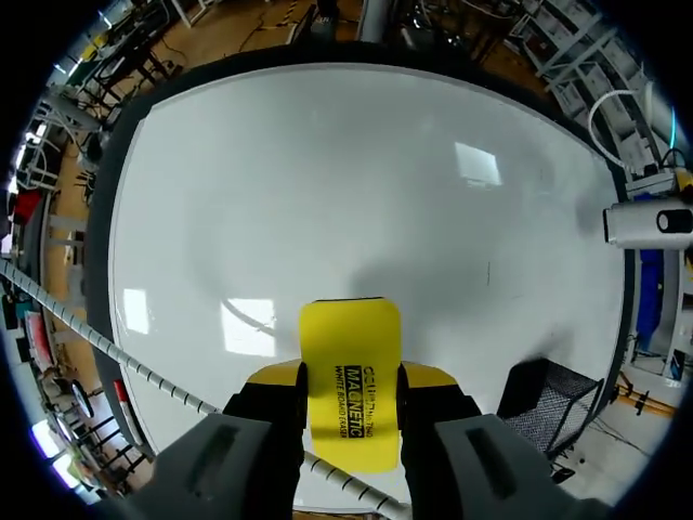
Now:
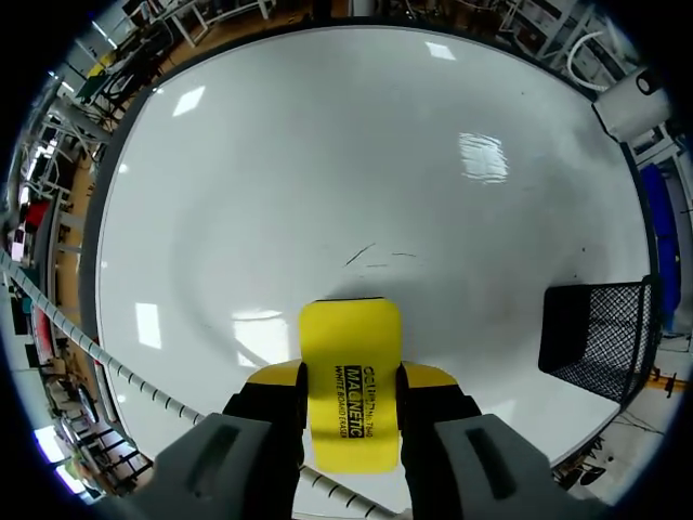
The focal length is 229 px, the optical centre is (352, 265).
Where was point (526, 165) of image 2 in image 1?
[524, 267]
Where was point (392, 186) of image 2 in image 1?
[410, 305]
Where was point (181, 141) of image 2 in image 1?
[191, 210]
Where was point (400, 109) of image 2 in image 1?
[426, 216]
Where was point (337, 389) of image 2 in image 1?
moved
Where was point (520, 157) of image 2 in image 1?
[521, 260]
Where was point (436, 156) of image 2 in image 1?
[450, 273]
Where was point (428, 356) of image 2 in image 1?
hidden
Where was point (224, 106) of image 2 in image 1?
[237, 174]
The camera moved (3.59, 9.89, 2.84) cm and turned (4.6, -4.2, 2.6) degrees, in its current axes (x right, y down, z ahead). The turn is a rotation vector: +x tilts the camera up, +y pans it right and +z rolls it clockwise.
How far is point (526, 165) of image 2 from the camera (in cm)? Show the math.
In image 1: (524, 267)
Lens distortion: too large to triangulate
Depth ≈ 14.7 cm
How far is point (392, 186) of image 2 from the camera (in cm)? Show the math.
In image 1: (410, 305)
Lens distortion: small
Without the rotation = (410, 305) rotated by (-4.6, 4.2, -2.6) degrees = (432, 322)
Parallax in y = 322 - 186 = 136 px
Pixels from centre = 322 - 265 = 57 px
Depth = (focal length · move down - pixels from centre · move ahead) / parallax = (229 · 9.89 - 57 · 2.84) / 136 = (2264.81 - 161.88) / 136 = 2102.93 / 136 = 15.5 cm
